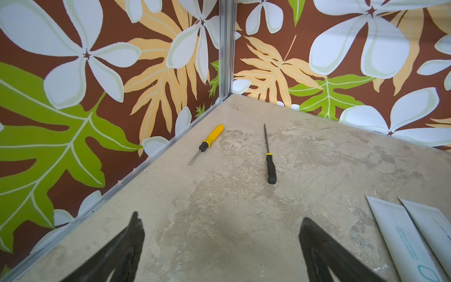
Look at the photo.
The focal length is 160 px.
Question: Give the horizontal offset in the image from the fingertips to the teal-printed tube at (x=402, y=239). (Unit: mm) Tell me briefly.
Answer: 229 mm right.

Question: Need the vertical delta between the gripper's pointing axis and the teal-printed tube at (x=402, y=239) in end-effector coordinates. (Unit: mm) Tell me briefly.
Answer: Approximately 111 mm down.

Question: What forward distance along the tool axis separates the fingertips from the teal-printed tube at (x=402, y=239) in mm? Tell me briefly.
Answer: 63 mm in the pointing direction.

